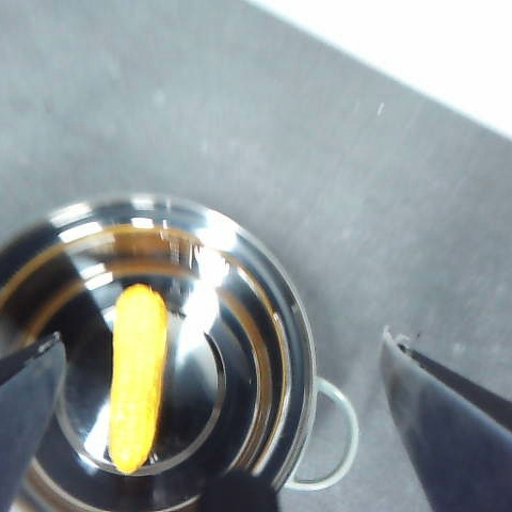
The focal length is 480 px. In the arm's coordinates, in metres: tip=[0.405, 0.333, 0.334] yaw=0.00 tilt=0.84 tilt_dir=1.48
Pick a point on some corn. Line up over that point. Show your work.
Corn: pixel (138, 373)
Where the gripper would land: (190, 442)
Offset right in the image ~ -0.042 m
Offset up in the image ~ 0.042 m
Image right, in the arm's axes = (cos(yaw), sin(yaw)) = (cos(0.00), sin(0.00)) = (1.000, 0.000)
Image up, in the arm's axes = (-sin(yaw), cos(yaw)) = (0.000, 1.000)
Move = offset right * image right + offset up * image up = -0.042 * (1.000, 0.000) + 0.042 * (0.000, 1.000) = (-0.042, 0.042) m
Target = tip + move = (0.405, 0.333) + (-0.042, 0.042) = (0.363, 0.375) m
Distance to move = sqrt((-0.042)**2 + 0.042**2) = 0.059 m
Already lined up (within 0.02 m)? 0.059 >= 0.02, so no
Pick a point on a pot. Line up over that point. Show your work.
Pot: pixel (292, 321)
Where the gripper would land: (190, 442)
Offset right in the image ~ 0.065 m
Offset up in the image ~ 0.072 m
Image right, in the arm's axes = (cos(yaw), sin(yaw)) = (cos(0.00), sin(0.00)) = (1.000, 0.000)
Image up, in the arm's axes = (-sin(yaw), cos(yaw)) = (0.000, 1.000)
Move = offset right * image right + offset up * image up = 0.065 * (1.000, 0.000) + 0.072 * (0.000, 1.000) = (0.065, 0.072) m
Target = tip + move = (0.405, 0.333) + (0.065, 0.072) = (0.470, 0.405) m
Distance to move = sqrt(0.065**2 + 0.072**2) = 0.097 m
Already lined up (within 0.02 m)? 0.097 >= 0.02, so no
